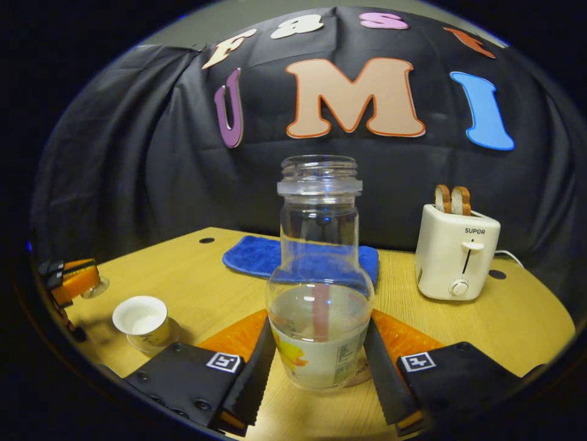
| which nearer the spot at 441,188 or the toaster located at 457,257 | The toaster located at 457,257. |
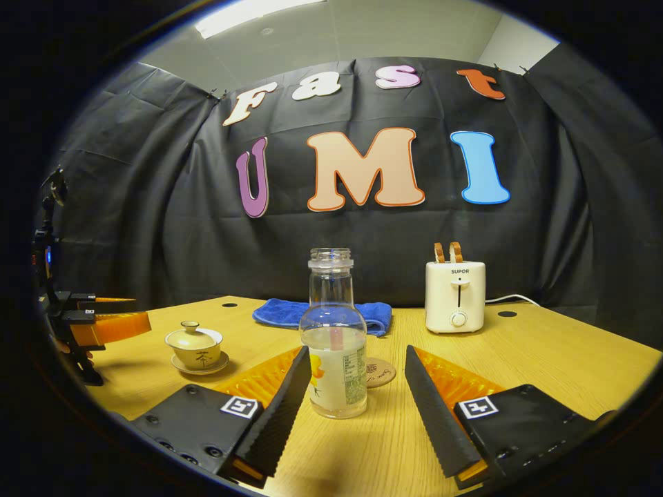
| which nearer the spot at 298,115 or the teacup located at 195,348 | The teacup located at 195,348. |
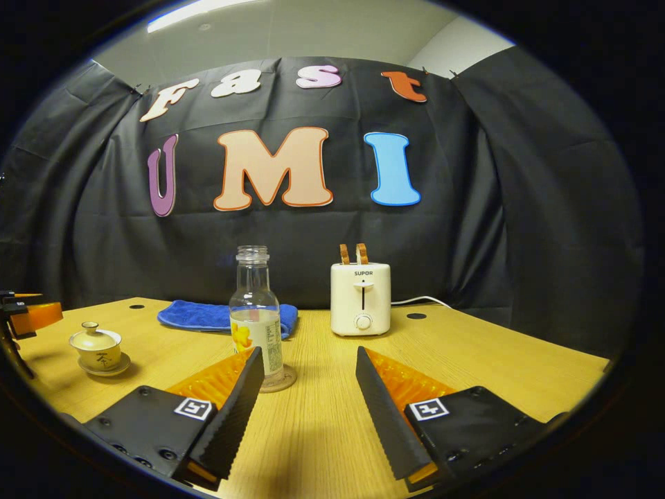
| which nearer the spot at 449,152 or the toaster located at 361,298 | The toaster located at 361,298. |
